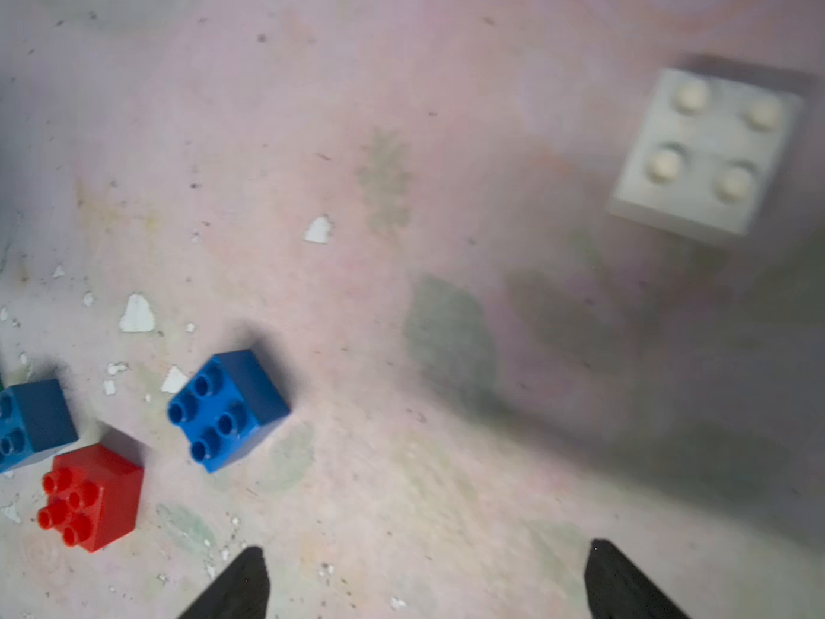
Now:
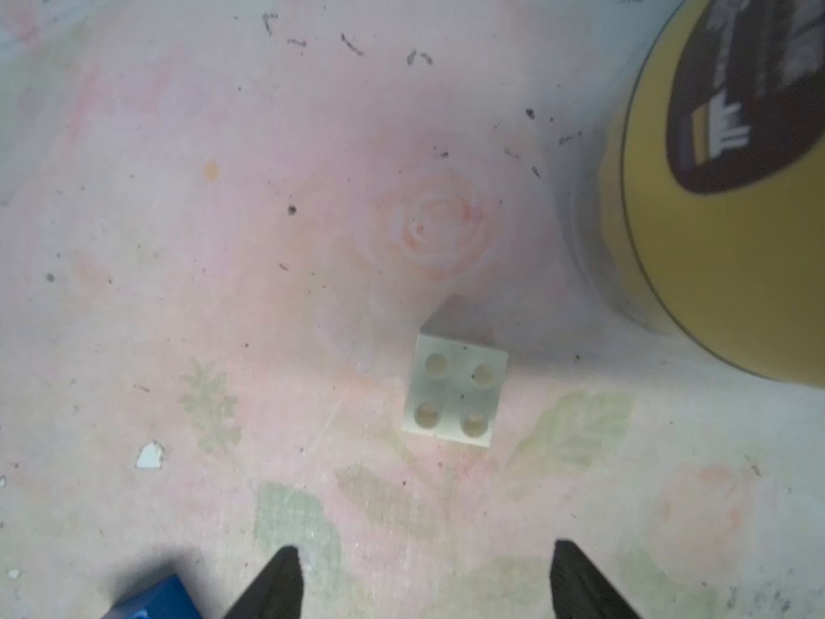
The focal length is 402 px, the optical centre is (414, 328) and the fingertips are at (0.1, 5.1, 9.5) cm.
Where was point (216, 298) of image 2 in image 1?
[410, 59]
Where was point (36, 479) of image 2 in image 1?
[220, 240]
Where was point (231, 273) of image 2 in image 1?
[430, 30]
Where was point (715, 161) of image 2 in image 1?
out of view
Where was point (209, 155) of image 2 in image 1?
out of view
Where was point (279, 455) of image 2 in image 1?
[446, 245]
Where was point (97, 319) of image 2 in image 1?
[294, 81]
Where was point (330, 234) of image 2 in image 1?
out of view
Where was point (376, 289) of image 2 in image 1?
[599, 48]
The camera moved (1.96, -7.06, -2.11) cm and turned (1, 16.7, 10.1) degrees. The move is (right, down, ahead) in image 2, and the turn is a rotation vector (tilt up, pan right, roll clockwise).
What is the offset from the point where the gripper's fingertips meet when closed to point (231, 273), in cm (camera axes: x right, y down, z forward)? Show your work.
Match in image 1: (430, 30)
Lens distortion: small
Without the rotation = (430, 30) rotated by (-1, -16.7, -10.1) degrees = (257, 38)
Shift in y = 38 - 273 = -235 px
Pixels from centre = 38 - 328 = -290 px
Depth = (focal length × move down - pixels from centre × move ahead) / shift = (402 × (-7.06) - (-290) × (-2.11)) / (-235) = (-2838.12 - 611.9) / (-235) = -3450.02 / (-235) = 14.7 cm
Right of the camera ≈ -6.8 cm
Down from the camera ≈ -1.9 cm
Offset = (right, down, depth) - fingertips = (-6.8, -1.9, 14.7) - (0.1, 5.1, 9.5) = (-6.9, -7.0, 5.2) cm
Would closing now pinch that exact spot? no
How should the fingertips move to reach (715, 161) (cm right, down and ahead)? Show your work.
Match in image 1: out of view, so can't triangulate
Depth by eye ≈ 7.6 cm
Right of the camera = (x - centre x) × depth / focal length = (715 - 414) × 7.6 / 402 = 5.7 cm
Down from the camera = (y - centre y) × depth / focal length = (161 - 328) × 7.6 / 402 = -3.2 cm
Offset = (right, down, depth) - fingertips = (5.7, -3.2, 7.6) - (0.1, 5.1, 9.5) = (5.6, -8.3, -1.9) cm
Would closing now pinch that exact spot? no
